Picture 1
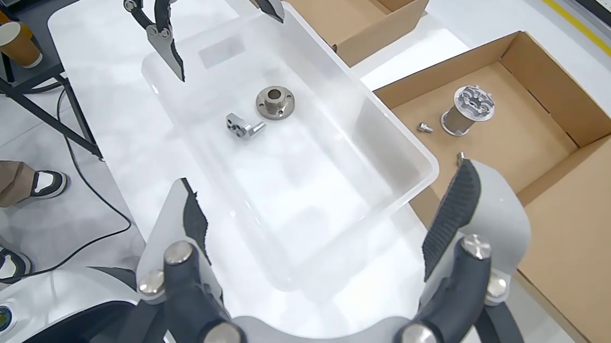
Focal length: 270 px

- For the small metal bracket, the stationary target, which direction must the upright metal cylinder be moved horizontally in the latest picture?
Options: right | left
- left
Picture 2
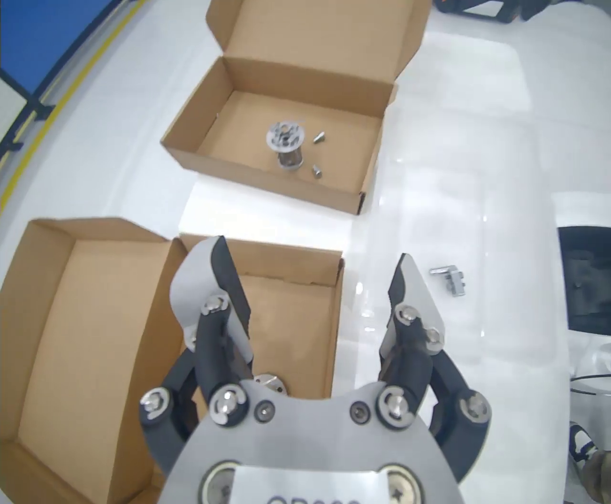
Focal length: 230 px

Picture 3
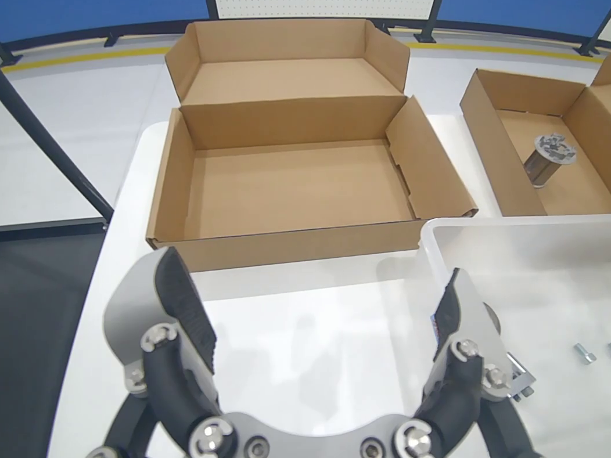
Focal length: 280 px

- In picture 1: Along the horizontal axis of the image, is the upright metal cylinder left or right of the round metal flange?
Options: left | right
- right
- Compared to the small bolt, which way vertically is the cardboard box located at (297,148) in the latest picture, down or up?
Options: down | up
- up
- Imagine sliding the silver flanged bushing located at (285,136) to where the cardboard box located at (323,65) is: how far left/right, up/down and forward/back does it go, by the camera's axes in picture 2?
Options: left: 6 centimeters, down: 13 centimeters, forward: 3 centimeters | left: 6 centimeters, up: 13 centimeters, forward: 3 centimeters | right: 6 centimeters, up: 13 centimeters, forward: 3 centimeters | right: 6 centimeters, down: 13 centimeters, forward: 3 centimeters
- right: 6 centimeters, up: 13 centimeters, forward: 3 centimeters
